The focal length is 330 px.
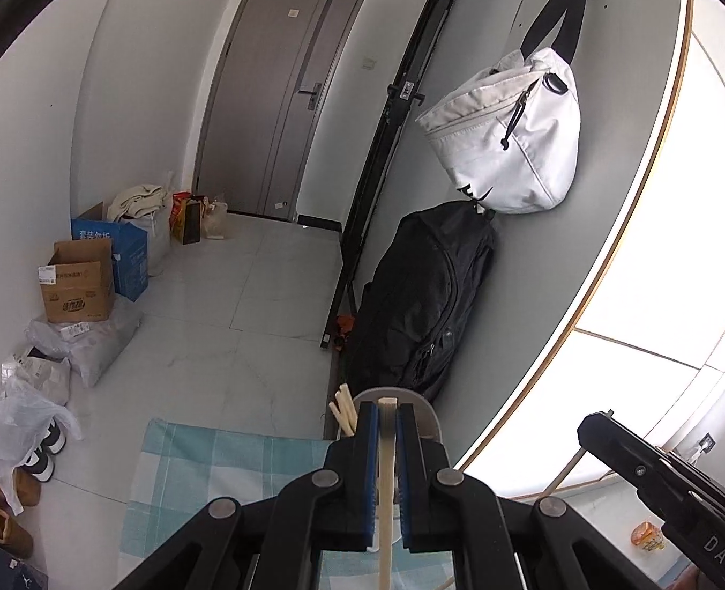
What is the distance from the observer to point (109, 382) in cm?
82.4

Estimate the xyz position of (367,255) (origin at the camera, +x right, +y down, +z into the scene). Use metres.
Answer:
(0.022, -0.187, 1.562)

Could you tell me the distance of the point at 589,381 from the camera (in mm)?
478

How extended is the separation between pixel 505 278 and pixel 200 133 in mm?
2414

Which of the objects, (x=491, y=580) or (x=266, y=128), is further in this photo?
(x=266, y=128)

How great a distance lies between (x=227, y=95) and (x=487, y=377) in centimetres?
250.5

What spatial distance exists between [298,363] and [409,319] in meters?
0.745

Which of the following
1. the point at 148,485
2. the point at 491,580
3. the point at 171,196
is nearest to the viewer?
the point at 491,580

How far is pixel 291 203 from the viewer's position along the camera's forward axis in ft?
8.145

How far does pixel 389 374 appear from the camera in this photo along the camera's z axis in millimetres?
612

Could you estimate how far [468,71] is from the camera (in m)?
0.790

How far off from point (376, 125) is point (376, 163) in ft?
4.870

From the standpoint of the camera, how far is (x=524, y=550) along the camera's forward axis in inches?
2.11

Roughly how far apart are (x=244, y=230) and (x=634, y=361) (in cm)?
221.8

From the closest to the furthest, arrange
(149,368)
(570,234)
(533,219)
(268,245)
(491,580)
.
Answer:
(491,580), (570,234), (533,219), (149,368), (268,245)

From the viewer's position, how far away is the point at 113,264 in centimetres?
100.2

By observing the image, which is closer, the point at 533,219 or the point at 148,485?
the point at 148,485

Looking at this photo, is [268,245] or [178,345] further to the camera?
[268,245]

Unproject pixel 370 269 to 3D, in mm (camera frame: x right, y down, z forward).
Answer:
(35, -112, 1456)

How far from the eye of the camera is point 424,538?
59 millimetres

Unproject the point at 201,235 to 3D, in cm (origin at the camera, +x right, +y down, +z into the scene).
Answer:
(-99.6, -38.6, 185.5)

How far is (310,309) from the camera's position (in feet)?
5.007

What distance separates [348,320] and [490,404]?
0.923m
